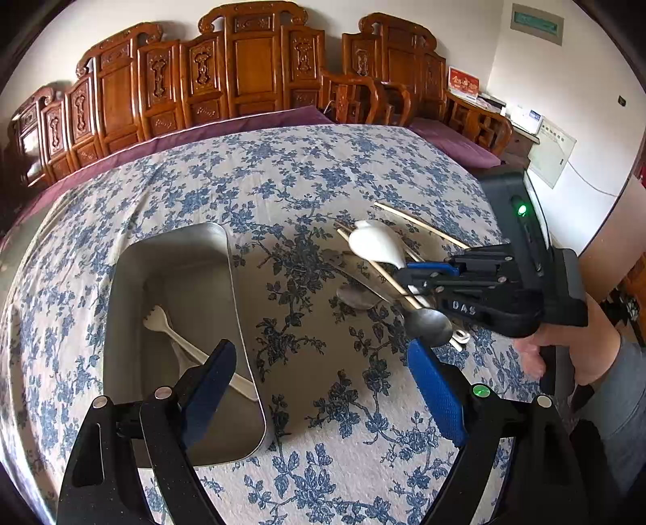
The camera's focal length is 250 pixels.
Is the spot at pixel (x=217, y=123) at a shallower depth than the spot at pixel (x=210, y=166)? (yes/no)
No
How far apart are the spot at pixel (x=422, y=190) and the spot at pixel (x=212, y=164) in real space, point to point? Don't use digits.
Fifteen inches
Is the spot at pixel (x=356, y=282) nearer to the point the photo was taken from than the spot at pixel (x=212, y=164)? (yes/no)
Yes
